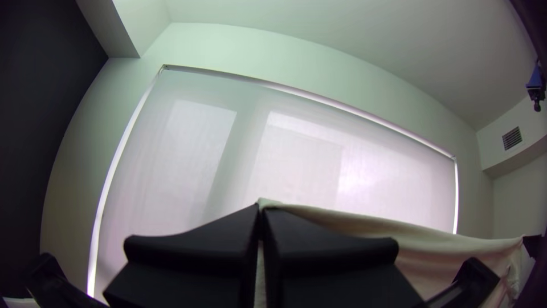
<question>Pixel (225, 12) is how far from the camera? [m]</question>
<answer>0.899</answer>
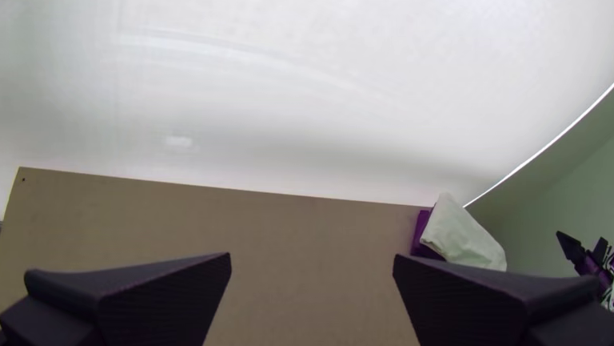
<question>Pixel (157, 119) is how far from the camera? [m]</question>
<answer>0.396</answer>
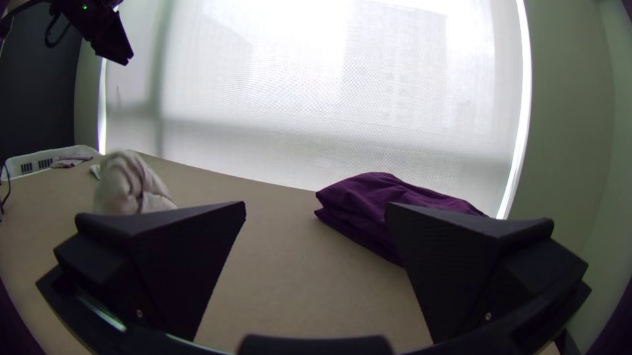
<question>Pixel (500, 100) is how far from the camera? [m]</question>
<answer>0.523</answer>
